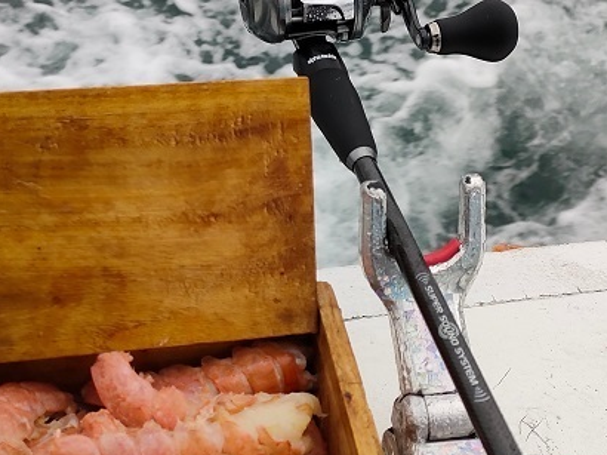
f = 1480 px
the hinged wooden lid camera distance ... 71.8 centimeters
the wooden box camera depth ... 73.1 centimeters
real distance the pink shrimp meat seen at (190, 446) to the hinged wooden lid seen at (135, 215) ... 11.7 centimeters
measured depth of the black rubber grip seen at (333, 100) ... 77.8 centimeters
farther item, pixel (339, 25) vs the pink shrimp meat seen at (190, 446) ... pixel (339, 25)
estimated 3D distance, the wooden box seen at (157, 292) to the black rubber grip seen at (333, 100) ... 14.5 centimeters
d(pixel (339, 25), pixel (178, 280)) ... 18.5 centimeters
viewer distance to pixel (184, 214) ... 72.1 centimeters
